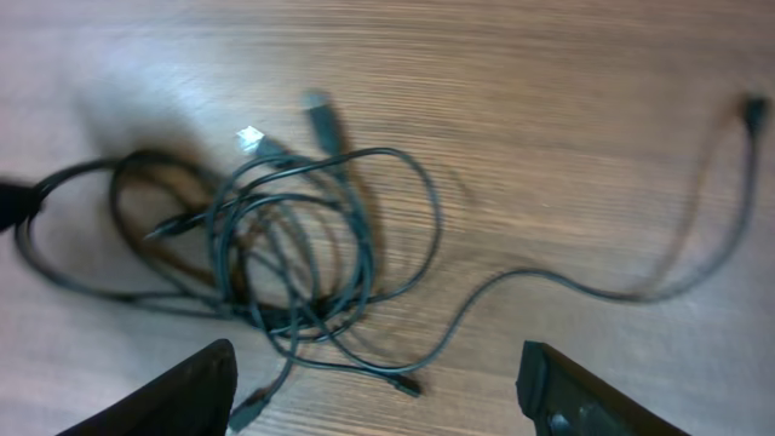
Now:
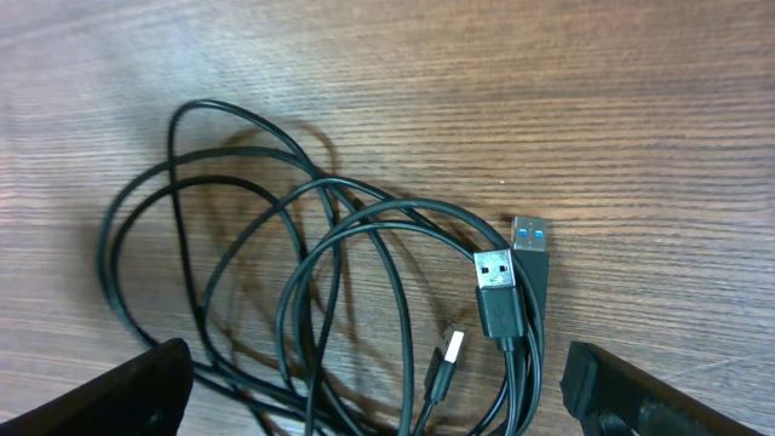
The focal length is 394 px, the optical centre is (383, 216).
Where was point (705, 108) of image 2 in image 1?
[673, 174]
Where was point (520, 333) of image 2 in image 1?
moved
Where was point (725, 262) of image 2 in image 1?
[676, 271]
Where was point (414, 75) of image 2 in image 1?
[490, 124]
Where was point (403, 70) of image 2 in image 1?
[482, 119]
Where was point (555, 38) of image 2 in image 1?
[588, 115]
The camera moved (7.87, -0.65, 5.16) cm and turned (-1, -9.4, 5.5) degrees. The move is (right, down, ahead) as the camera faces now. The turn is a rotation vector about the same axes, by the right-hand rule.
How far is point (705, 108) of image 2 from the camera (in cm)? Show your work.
Match in image 1: (673, 174)
Lens distortion: small
With the camera's turn undone = (673, 174) rotated by (1, 9.4, -5.5) degrees = (782, 125)
Disparity in x = 782 − 705 = 77 px
Pixels from centre = 782 − 383 = 399 px
Depth = (focal length × move right − pixels from centre × move ahead) / disparity = (394 × 7.87 − 399 × 5.16) / 77 = (3100.78 − 2058.84) / 77 = 1041.94 / 77 = 13.5 cm
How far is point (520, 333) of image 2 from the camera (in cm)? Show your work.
Match in image 1: it moved, so can't triangulate
Depth ≈ 13.1 cm
